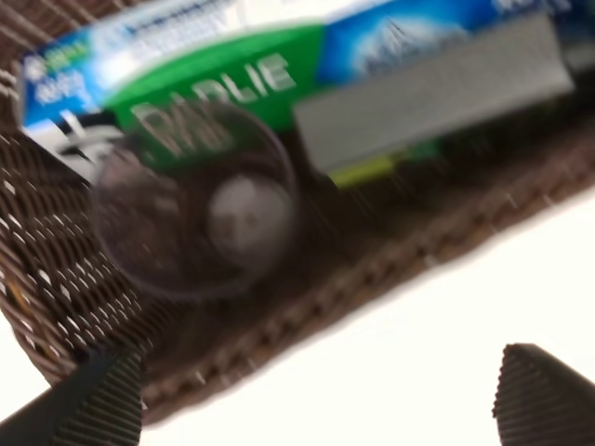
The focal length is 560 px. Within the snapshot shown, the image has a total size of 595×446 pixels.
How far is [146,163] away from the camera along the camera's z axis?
0.823ft

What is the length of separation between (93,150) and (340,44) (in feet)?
0.375

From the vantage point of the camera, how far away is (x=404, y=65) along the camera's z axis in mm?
221

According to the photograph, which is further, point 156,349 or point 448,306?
point 448,306

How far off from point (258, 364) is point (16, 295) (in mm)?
97

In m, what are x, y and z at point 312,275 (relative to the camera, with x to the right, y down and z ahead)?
(0.006, 0.023, 0.232)

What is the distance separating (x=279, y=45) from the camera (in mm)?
222

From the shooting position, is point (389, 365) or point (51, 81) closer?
point (51, 81)

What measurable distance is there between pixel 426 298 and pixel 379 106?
0.122 m

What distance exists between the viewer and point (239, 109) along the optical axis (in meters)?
0.245

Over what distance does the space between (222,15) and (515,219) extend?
13.6 cm

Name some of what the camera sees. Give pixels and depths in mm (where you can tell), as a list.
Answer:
- box [233,74]: 228 mm
- translucent cup [194,200]

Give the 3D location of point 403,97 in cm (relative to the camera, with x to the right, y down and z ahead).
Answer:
(4.1, -4.7, 21.9)

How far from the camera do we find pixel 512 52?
0.699 feet

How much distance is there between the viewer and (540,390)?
9.9 cm

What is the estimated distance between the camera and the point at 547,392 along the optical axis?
97 mm

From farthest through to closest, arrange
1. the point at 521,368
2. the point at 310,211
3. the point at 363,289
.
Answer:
1. the point at 310,211
2. the point at 363,289
3. the point at 521,368

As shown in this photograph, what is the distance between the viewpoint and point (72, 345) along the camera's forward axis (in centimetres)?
22.3
